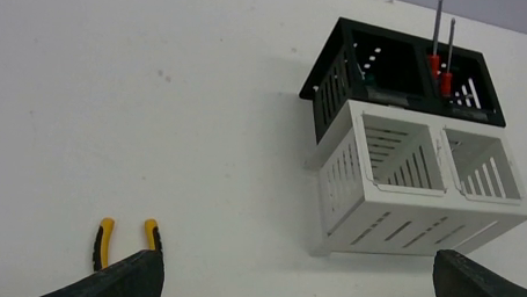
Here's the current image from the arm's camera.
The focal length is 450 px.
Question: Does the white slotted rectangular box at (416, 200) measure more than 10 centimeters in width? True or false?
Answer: true

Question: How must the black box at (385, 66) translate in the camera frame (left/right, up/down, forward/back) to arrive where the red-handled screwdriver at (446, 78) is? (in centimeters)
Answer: 6.5 centimeters to the right / 1.8 centimeters down / 1.7 centimeters back

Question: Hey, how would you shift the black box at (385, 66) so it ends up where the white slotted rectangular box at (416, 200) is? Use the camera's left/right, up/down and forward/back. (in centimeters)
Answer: 0.7 centimeters to the right / 15.4 centimeters down / 12.6 centimeters back

